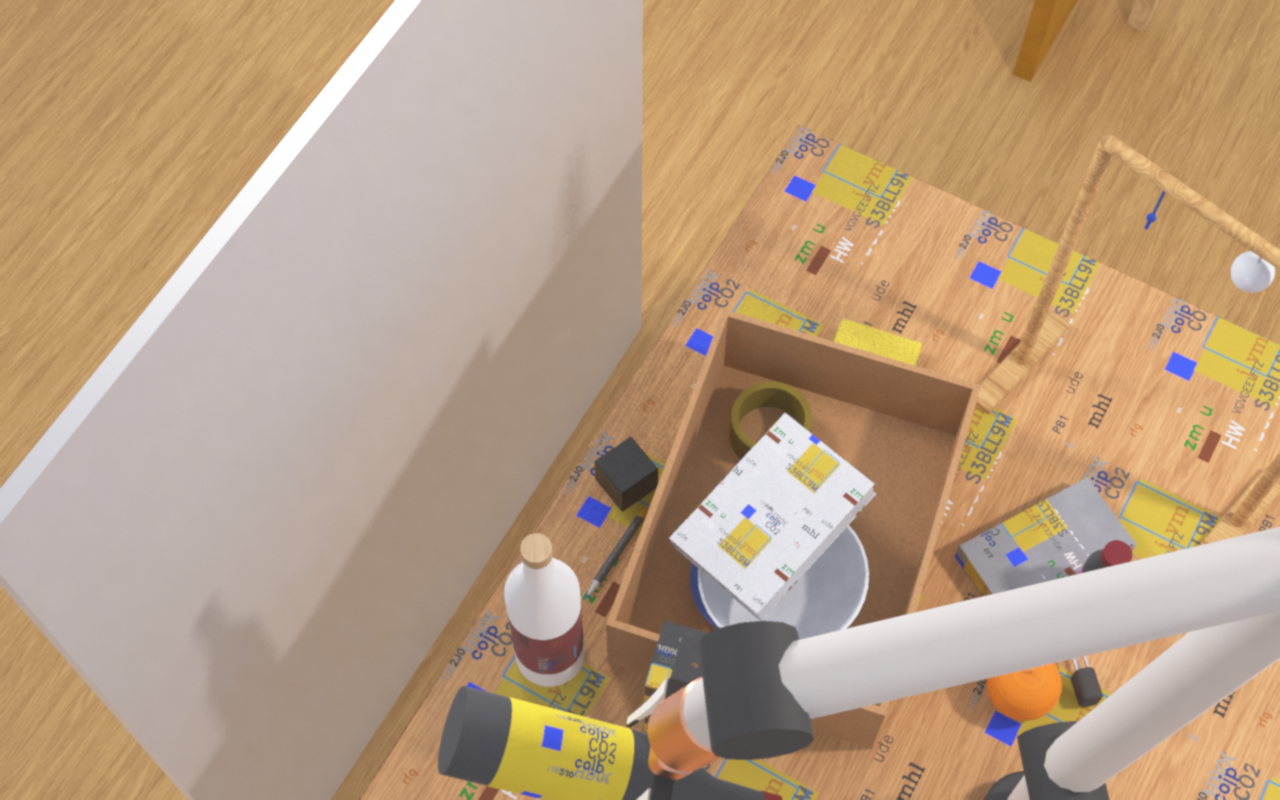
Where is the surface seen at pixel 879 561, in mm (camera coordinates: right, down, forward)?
(270, 182, 1996)

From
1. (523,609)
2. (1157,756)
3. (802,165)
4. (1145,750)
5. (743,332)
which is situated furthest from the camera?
(802,165)

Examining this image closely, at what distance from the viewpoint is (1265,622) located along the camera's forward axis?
4.244 feet

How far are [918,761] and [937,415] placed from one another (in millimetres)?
400

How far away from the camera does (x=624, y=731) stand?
1.52 metres

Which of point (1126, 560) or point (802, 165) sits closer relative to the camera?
point (1126, 560)

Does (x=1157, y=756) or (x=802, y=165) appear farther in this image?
(x=802, y=165)

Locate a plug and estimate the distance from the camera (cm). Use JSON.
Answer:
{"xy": [1085, 684], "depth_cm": 189.8}

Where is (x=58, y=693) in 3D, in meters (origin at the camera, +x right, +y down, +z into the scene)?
(-0.888, 0.448, 2.706)

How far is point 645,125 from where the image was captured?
10.478 ft

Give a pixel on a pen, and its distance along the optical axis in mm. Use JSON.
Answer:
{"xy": [618, 550], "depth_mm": 1994}

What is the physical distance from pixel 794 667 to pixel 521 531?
1608 mm

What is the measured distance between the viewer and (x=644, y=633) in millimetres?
1833

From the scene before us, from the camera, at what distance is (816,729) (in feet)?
6.24

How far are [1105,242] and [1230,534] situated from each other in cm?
116.8

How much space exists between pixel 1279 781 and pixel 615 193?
118.7cm

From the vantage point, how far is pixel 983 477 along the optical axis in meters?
2.05

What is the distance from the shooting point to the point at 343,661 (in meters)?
2.39

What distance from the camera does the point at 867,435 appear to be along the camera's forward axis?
6.786 ft
